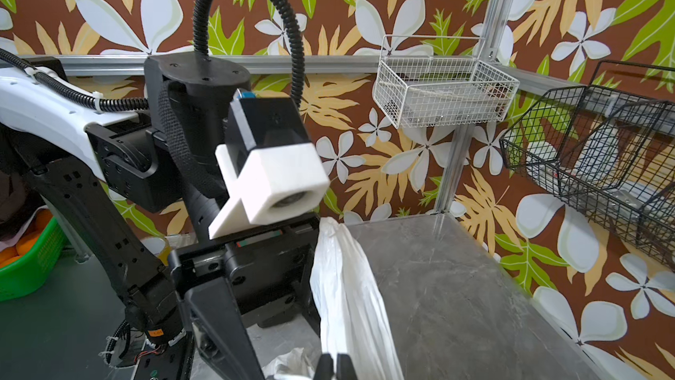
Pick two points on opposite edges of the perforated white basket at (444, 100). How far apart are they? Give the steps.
Physical size ≈ 29.6 cm
Opposite edges: (377, 76), (507, 111)
Size in the image = √((507 - 377)² + (111 - 76)²) = 135 px
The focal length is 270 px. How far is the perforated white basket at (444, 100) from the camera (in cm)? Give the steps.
Depth = focal length · physical size / size in the image = 270 · 29.6 / 135 = 59.2 cm
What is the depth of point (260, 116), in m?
0.114
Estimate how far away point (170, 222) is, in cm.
73.6
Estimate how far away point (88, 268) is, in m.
0.651
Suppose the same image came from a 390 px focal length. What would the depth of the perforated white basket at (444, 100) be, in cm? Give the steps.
Depth = focal length · physical size / size in the image = 390 · 29.6 / 135 = 85.5 cm
